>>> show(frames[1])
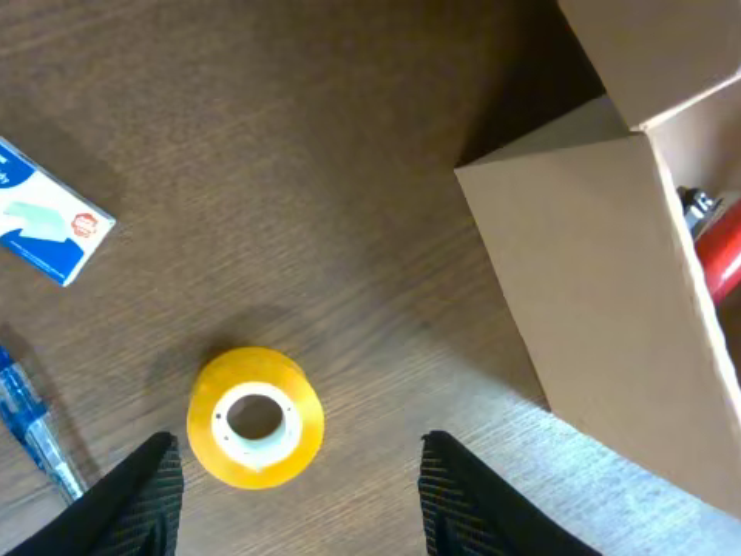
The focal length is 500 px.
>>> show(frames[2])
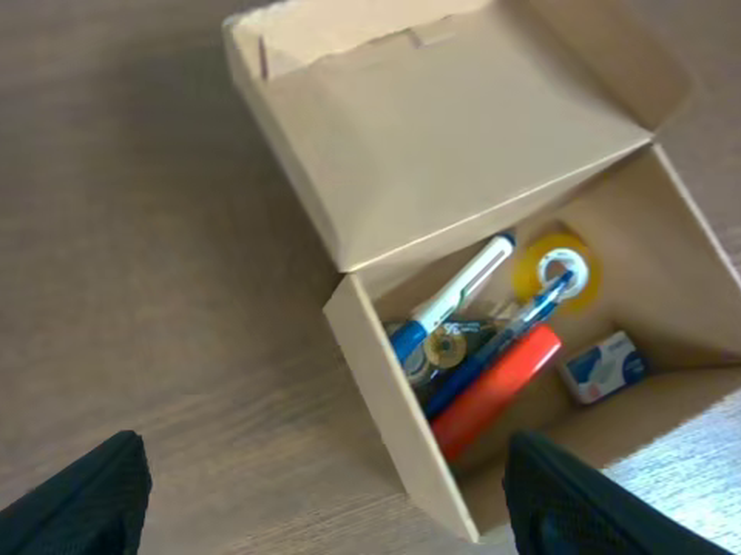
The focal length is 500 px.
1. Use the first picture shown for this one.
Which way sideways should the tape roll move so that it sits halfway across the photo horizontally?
Right
